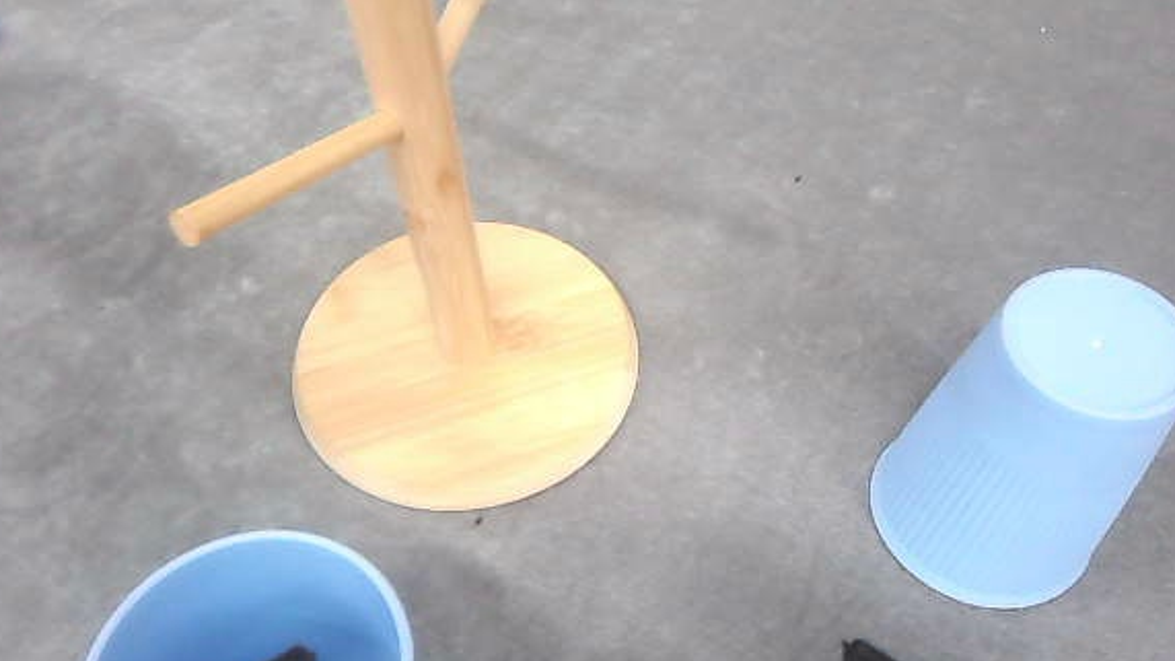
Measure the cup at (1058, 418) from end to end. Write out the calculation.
True size ≈ 12.4 cm
Edge pixels: (927, 582), (1158, 295)
Size in pixels = √((1158 − 927)² + (582 − 295)²) = 368 px
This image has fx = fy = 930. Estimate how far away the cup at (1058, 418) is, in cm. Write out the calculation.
Depth = focal length × true size ÷ size in pixels = 930 × 12.4 ÷ 368 = 31.3 cm
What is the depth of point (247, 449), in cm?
39.4
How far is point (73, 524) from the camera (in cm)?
37.8
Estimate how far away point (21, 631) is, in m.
0.355
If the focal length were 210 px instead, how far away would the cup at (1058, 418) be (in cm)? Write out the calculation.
Depth = focal length × true size ÷ size in pixels = 210 × 12.4 ÷ 368 = 7.1 cm
